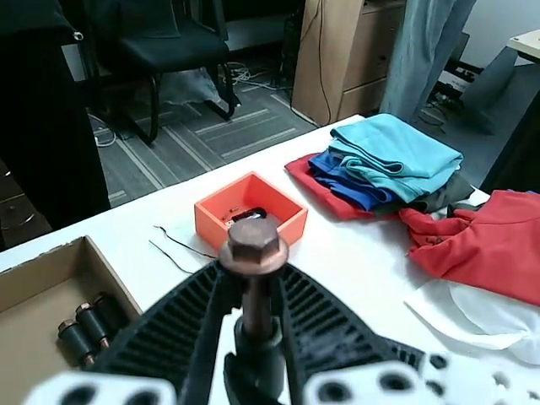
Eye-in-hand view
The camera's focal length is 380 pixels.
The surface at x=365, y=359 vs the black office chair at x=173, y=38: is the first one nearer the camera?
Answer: yes
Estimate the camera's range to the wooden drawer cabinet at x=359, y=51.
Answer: approximately 1.663 m
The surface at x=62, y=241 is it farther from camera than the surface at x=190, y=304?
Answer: yes
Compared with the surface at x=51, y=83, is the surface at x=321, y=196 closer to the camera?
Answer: yes
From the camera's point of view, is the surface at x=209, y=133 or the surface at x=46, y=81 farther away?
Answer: the surface at x=209, y=133
